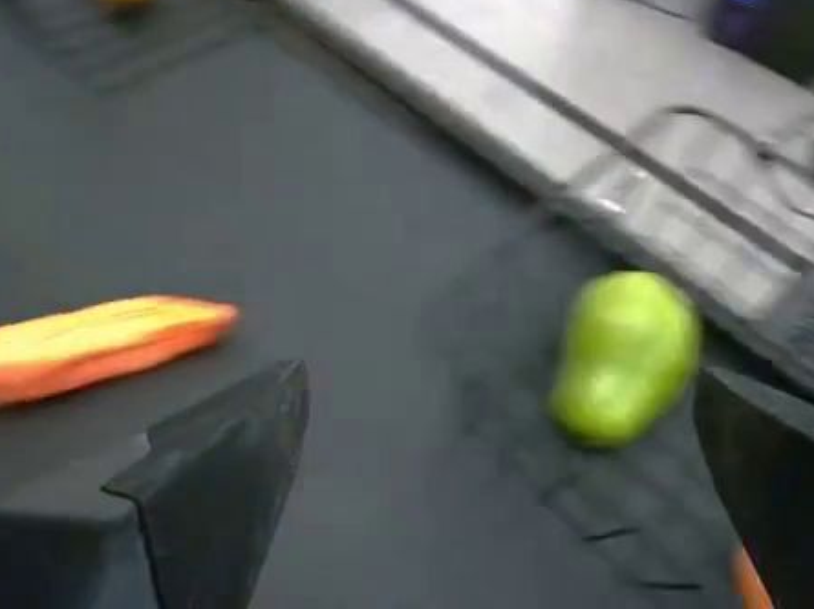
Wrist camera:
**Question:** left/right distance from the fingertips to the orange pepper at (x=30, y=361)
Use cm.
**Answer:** left 22.0 cm

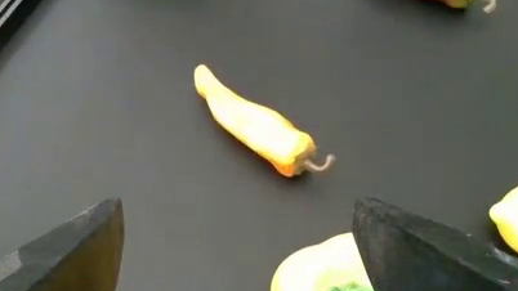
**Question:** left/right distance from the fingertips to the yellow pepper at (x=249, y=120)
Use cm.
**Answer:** right 2.8 cm

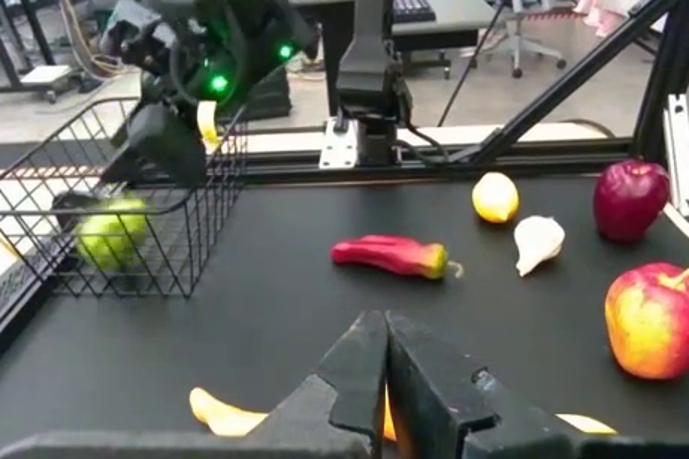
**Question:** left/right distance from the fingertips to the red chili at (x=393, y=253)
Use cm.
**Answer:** right 4.3 cm

